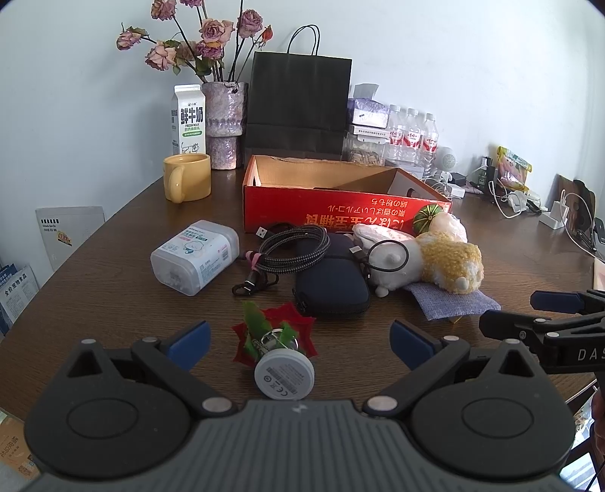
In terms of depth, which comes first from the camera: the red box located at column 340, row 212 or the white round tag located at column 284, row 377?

The white round tag.

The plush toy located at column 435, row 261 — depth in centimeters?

Approx. 27 centimetres.

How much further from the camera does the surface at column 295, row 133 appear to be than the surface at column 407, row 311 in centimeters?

Approx. 40 centimetres.

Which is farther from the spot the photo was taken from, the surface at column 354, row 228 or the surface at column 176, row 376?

The surface at column 354, row 228.

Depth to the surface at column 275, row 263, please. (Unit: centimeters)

Approx. 29 centimetres.

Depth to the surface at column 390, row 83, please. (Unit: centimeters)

Approx. 71 centimetres.

